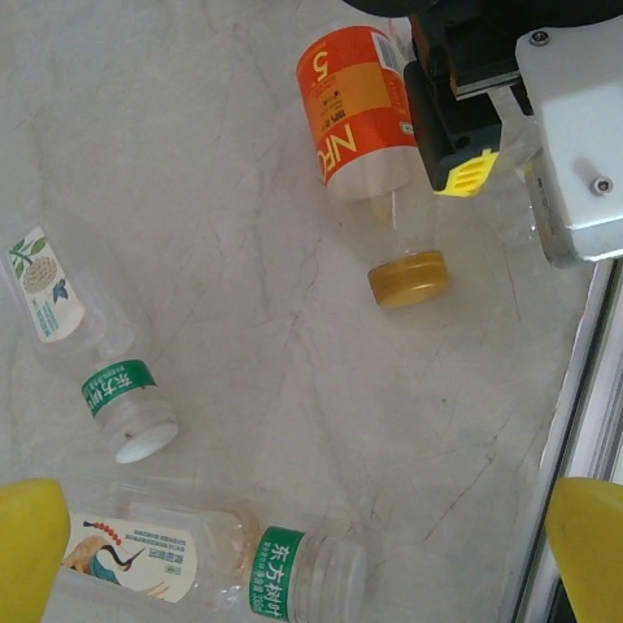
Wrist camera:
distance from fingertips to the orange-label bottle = 9.3 inches
